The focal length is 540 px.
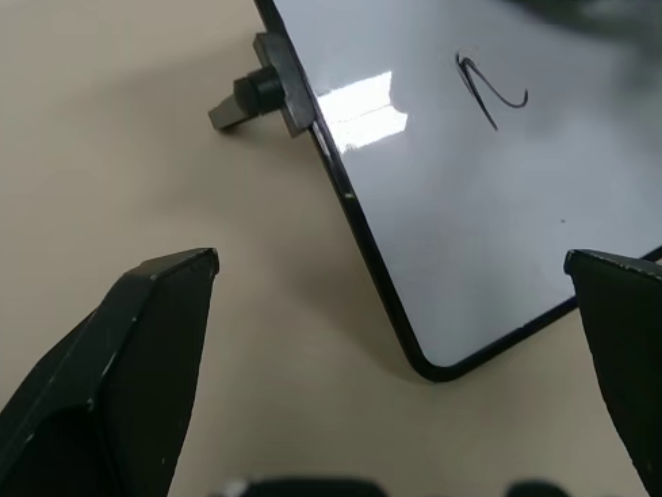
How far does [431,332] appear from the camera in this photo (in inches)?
6.23

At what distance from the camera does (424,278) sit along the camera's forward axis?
161 mm

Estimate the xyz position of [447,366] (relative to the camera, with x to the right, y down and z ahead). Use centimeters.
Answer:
(3.4, 3.5, 15.8)

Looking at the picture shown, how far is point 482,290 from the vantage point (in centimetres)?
16.4

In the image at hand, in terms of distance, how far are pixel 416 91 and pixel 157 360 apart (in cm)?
12.5

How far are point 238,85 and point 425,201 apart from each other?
6.5 centimetres

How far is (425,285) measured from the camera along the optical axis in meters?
0.160

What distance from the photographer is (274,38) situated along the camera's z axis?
15.4 cm

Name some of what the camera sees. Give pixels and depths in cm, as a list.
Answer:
- thin dark scribble (493, 95): 17.4 cm

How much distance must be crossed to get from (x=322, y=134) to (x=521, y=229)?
0.233ft

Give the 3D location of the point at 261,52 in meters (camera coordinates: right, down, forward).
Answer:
(-0.020, -0.058, 0.154)

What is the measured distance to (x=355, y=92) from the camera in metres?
0.163

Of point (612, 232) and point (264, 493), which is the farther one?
point (612, 232)

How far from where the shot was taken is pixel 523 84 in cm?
17.7

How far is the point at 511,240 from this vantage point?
16.9cm

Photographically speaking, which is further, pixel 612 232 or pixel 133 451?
pixel 612 232

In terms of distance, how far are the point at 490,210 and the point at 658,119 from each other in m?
0.080

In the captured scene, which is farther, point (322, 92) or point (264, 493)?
point (322, 92)
